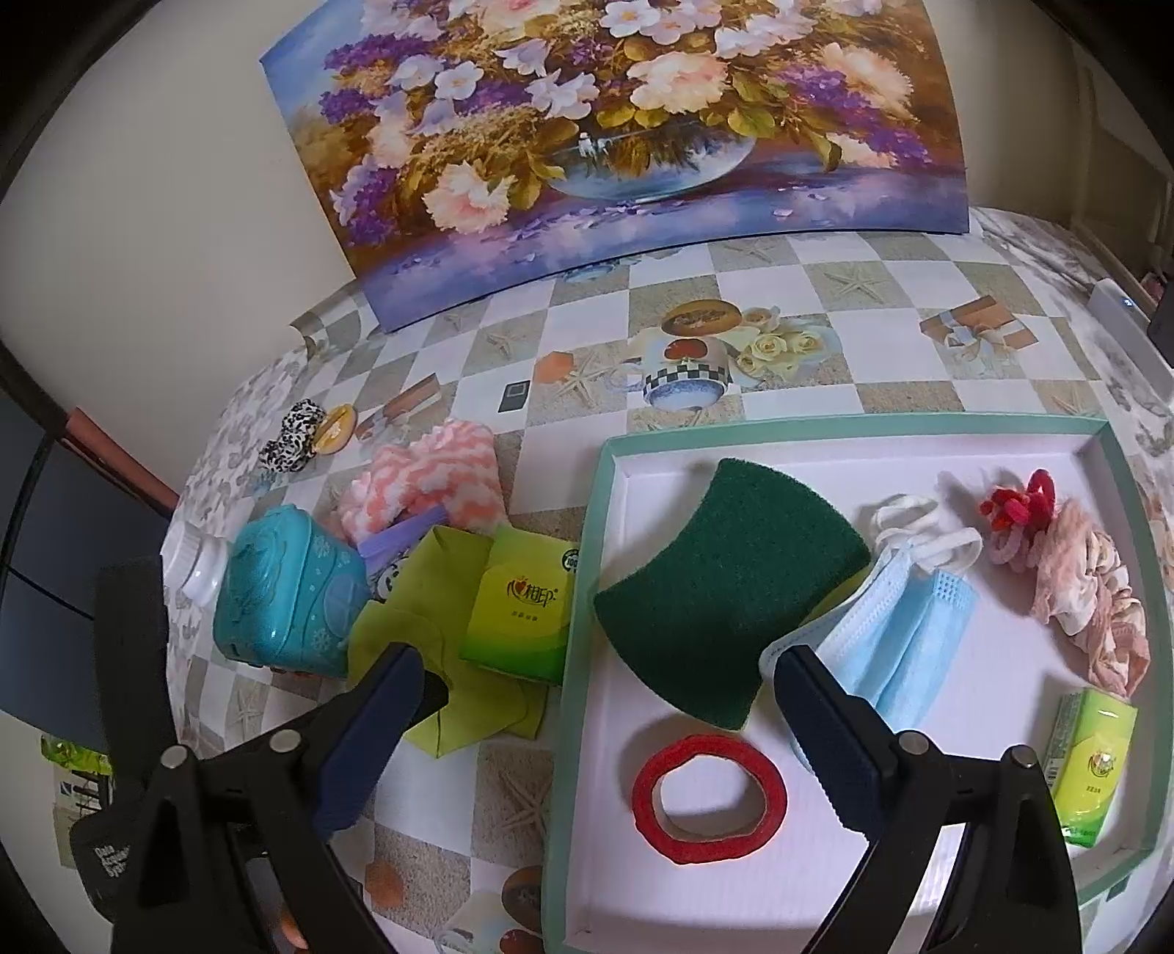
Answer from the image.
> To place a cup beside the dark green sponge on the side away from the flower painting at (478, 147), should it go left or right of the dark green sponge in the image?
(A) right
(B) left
A
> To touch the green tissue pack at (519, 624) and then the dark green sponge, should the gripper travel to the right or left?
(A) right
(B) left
A
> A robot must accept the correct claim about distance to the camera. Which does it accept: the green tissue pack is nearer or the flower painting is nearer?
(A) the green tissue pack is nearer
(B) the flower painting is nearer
A
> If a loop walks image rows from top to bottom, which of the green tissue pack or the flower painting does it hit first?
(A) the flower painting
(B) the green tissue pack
A
